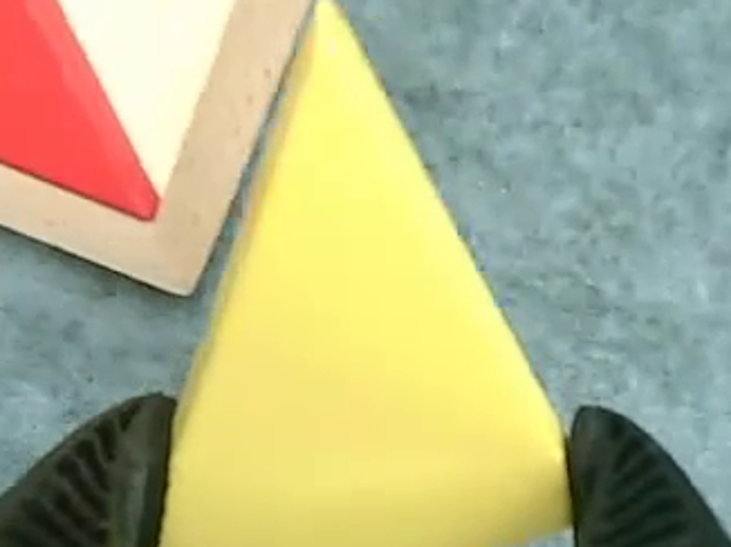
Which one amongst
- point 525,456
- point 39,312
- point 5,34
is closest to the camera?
point 525,456

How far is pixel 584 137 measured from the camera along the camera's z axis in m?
0.151

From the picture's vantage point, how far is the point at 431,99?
5.87 inches

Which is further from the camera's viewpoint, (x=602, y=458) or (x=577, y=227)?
(x=577, y=227)

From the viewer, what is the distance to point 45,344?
166 mm

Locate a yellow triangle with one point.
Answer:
(348,348)

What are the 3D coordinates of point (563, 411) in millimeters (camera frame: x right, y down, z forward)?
(33, 23, 172)

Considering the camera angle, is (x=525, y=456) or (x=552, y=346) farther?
(x=552, y=346)

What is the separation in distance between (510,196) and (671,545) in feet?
0.221

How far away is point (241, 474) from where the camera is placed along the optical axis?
0.383 ft

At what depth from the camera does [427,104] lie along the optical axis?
0.149 metres

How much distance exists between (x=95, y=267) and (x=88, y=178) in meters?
0.019

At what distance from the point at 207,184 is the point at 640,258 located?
0.068m

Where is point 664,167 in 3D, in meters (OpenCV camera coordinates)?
(0.045, -0.016, 0.153)

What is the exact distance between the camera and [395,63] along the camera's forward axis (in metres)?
0.147

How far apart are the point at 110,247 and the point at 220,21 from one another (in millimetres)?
38

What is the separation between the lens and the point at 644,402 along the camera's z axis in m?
0.171

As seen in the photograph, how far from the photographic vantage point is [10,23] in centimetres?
13.9
